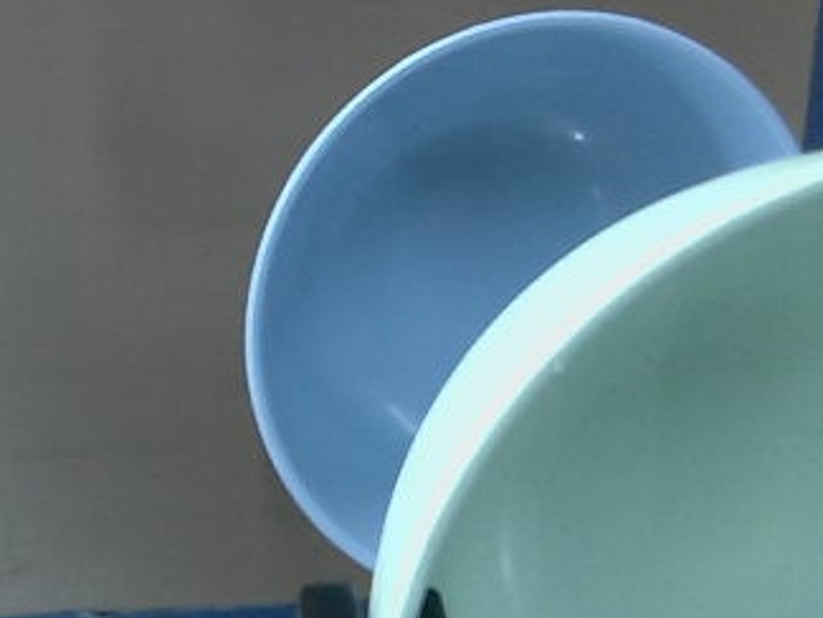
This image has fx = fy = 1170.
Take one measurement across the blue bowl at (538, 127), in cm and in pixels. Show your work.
Real size ≈ 12.3 cm
Opposite edges: (262, 428), (671, 31)
Size in pixels = √((671 - 262)² + (428 - 31)²) = 570 px
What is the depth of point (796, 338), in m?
0.17
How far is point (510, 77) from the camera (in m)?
0.27
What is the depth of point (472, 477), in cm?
13.9
